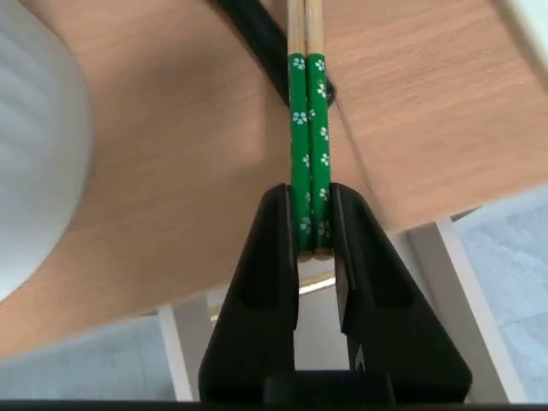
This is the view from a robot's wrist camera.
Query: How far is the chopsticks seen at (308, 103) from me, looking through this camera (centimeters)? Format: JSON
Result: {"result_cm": 15.4}
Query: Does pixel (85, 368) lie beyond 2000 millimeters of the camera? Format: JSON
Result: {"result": false}
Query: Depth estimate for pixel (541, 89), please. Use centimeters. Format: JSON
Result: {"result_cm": 18.1}
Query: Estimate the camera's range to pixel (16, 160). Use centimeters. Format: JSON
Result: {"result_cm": 15.3}
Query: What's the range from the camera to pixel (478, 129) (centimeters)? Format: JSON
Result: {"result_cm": 18.3}
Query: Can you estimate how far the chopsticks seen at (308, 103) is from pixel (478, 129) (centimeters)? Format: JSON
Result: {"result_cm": 9.3}
